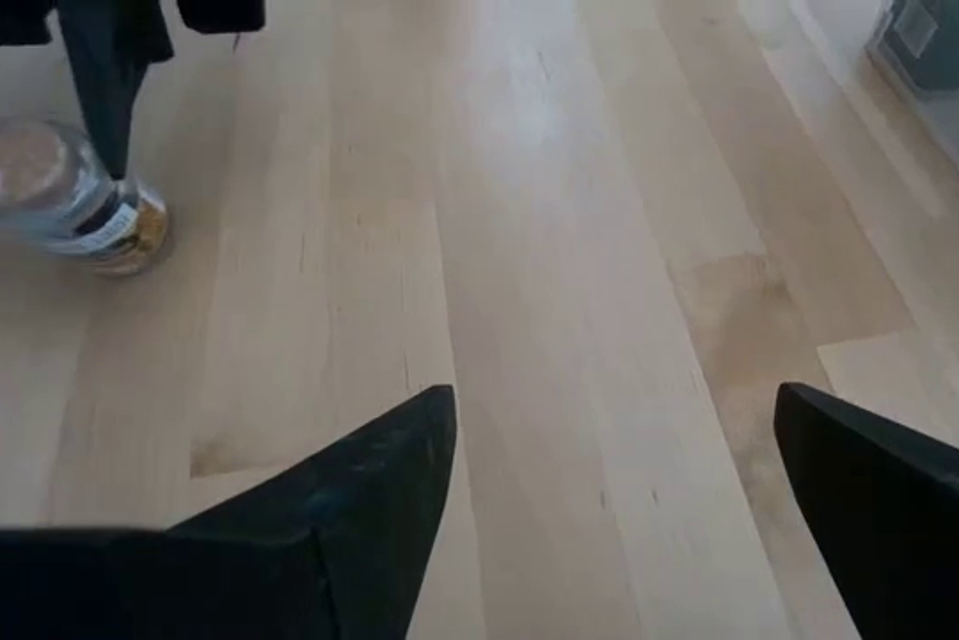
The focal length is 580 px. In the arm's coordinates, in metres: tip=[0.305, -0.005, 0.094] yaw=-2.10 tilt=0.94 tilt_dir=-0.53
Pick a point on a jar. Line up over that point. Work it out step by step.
Jar: at (91, 216)
Where the gripper would land: (588, 537)
Gap right in the picture ≈ -0.176 m
Gap up in the picture ≈ 0.095 m
Picture right, in the arm's axes = (cos(yaw), sin(yaw)) = (cos(-2.10), sin(-2.10)) = (-0.505, -0.863)
Picture up, in the arm's axes = (-sin(yaw), cos(yaw)) = (0.863, -0.505)
Move = gap right × picture right + gap up × picture up = -0.176 × (-0.505, -0.863) + 0.095 × (0.863, -0.505) = (0.171, 0.104) m
Target = tip + move = (0.305, -0.005) + (0.171, 0.104) = (0.476, 0.099) m
Distance to move = √(0.171² + 0.104²) = 0.200 m
Lined up to begin with (within 0.02 m)? 0.200 ≥ 0.02, so no
